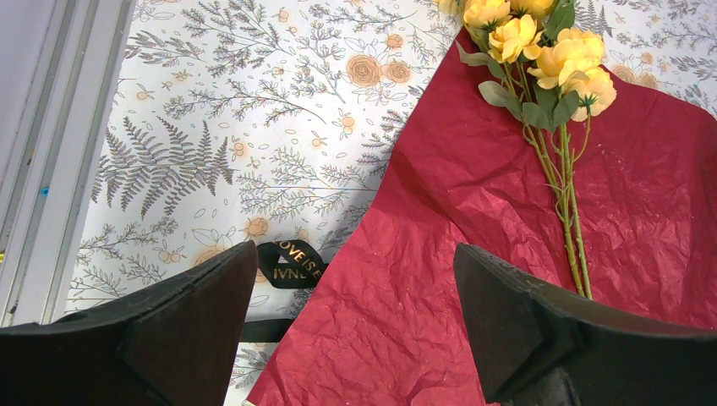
<question>Along the direction of approach, how far does the black ribbon seen at <294, 274> lie ahead of the tips?</question>
<answer>Approx. 8.7 cm.</answer>
<question>How much left-right adjustment before the fingers are lined up with the black ribbon seen at <294, 274>?</question>
<answer>Probably 5.9 cm to the left.</answer>
